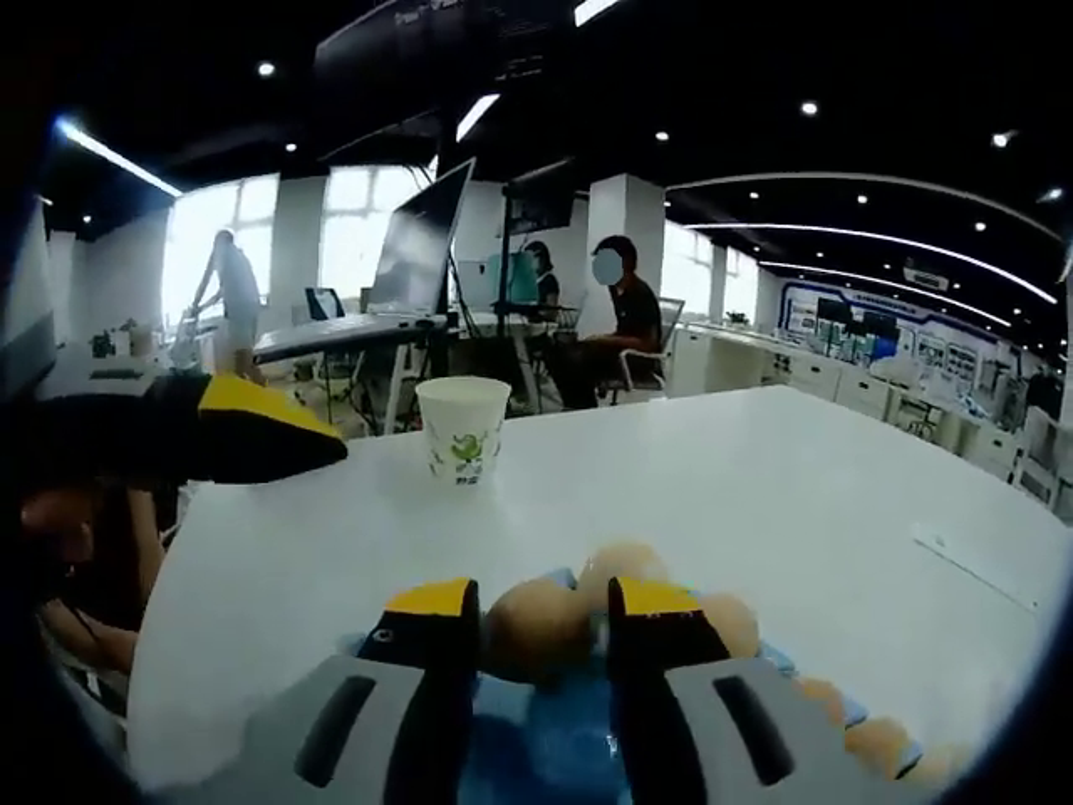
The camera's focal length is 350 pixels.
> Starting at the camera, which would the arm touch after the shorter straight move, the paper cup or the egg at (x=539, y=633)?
the egg
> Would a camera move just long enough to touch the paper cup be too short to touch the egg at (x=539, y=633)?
no
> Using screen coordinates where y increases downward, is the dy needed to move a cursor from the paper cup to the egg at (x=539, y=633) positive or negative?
positive
